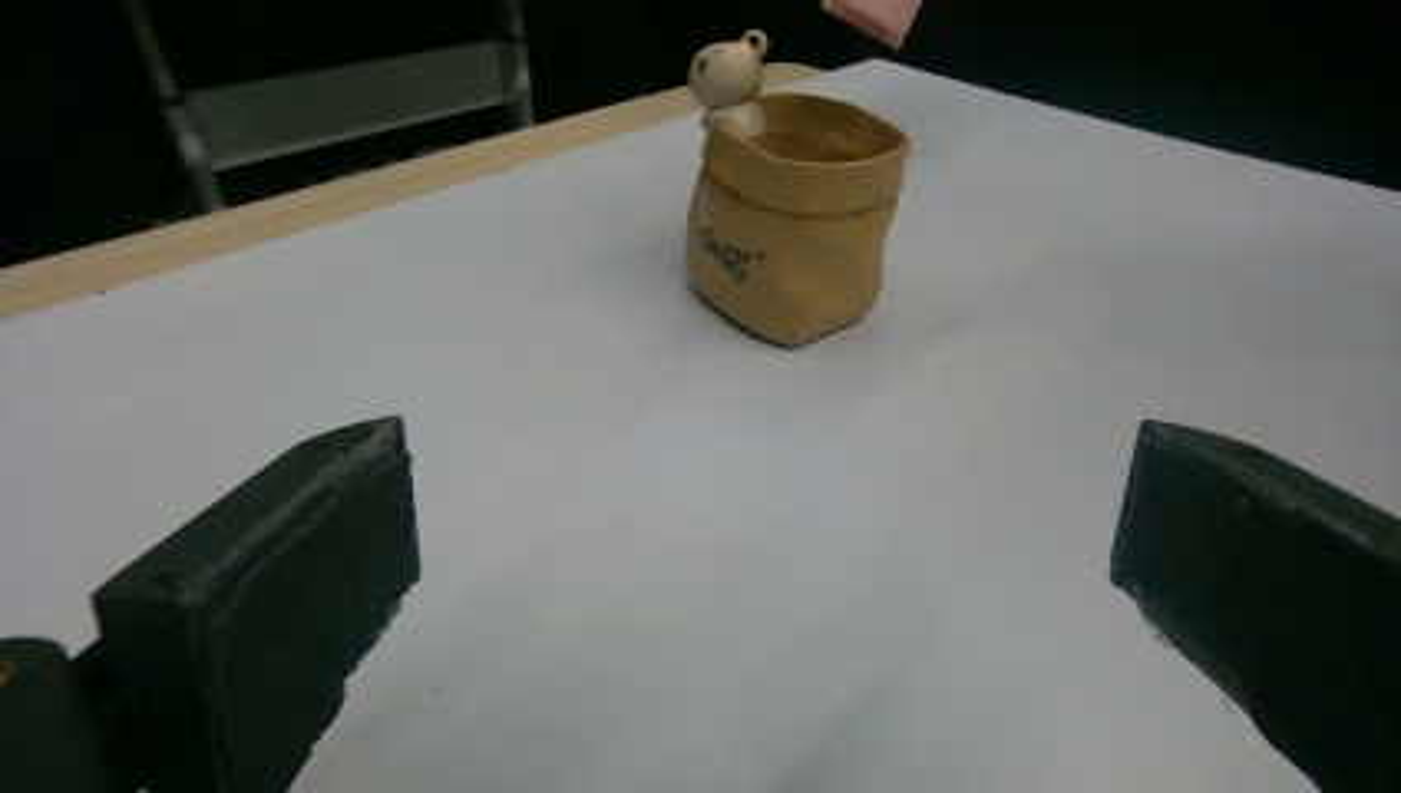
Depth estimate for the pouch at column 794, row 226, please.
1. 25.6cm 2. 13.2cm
1
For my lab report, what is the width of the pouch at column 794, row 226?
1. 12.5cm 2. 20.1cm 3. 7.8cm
3
